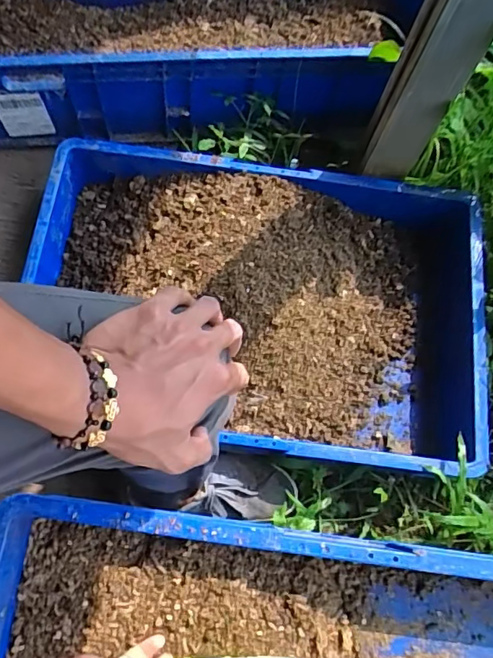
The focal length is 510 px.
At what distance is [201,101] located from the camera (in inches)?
36.72

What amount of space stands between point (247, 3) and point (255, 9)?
1.9cm

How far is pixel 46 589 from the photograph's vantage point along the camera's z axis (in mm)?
532

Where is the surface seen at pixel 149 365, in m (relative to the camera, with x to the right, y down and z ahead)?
(-0.062, 0.023, 0.323)

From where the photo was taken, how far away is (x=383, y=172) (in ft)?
2.845

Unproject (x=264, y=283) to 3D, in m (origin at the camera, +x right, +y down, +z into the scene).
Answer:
(0.026, -0.066, 0.751)

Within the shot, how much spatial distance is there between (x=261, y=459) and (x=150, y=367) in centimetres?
52.4

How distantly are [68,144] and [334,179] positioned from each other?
442 millimetres

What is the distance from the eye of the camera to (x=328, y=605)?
574mm

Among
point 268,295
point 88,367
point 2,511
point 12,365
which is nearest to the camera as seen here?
point 12,365

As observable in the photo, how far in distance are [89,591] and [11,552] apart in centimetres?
9.1

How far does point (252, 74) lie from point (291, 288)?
0.381 meters

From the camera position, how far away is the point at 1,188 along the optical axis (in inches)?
37.79

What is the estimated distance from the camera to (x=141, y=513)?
50.5 cm

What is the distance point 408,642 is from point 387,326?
477mm

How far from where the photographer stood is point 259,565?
0.557 metres

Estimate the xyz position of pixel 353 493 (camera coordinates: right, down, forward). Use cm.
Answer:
(16.6, 25.7, 80.8)

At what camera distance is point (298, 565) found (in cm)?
57.1

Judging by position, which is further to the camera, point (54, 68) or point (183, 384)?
point (54, 68)

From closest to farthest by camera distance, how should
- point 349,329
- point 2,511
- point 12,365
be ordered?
point 12,365, point 2,511, point 349,329

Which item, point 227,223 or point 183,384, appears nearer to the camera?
point 183,384

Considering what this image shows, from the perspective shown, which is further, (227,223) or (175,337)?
(227,223)

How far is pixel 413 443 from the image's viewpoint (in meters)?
0.852
